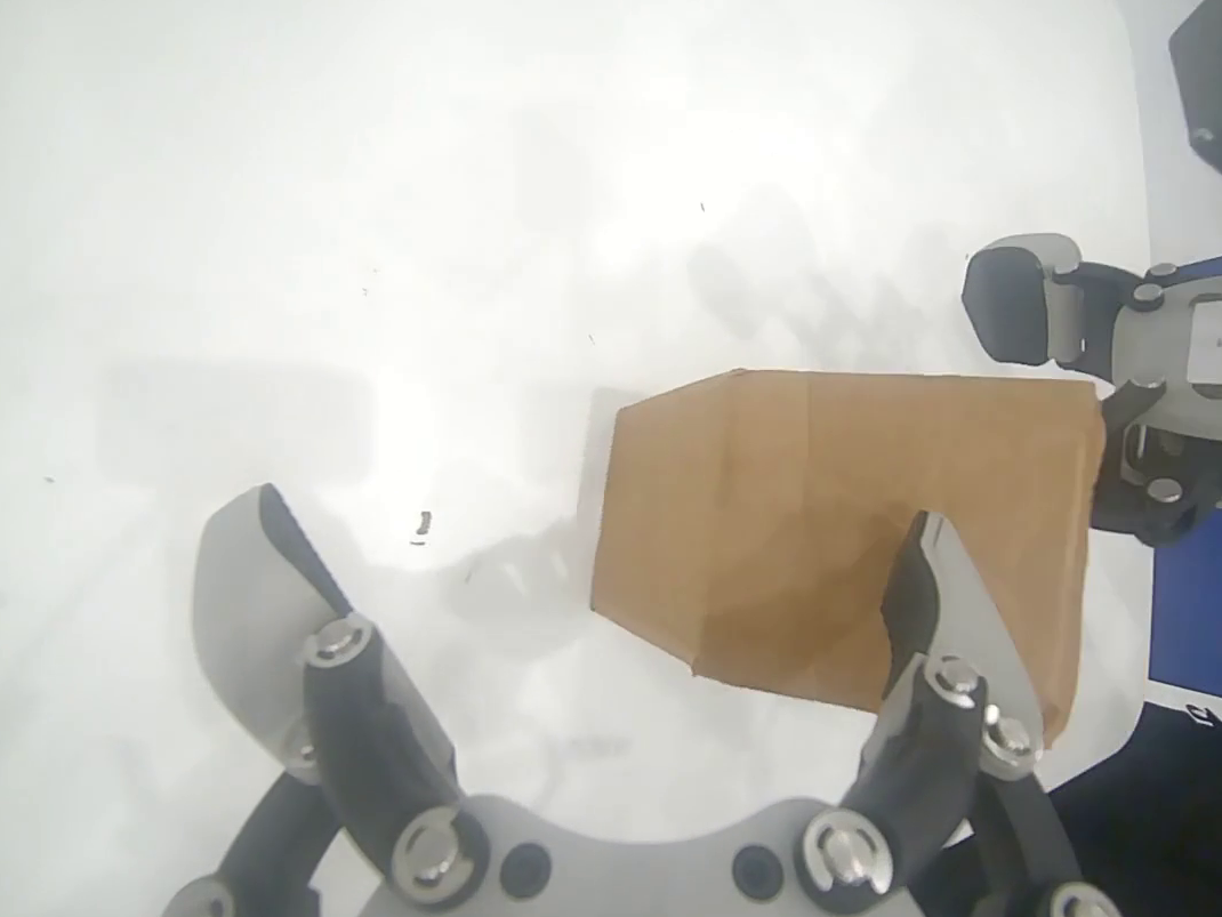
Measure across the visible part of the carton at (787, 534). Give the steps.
Physical span ≈ 15.2 cm
Opposite edges: (579, 513), (1085, 566)
Span in the image = √((1085 - 579)² + (566 - 513)²) = 509 px
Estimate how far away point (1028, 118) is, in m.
0.323
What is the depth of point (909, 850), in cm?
6.2
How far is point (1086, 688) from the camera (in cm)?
36.4
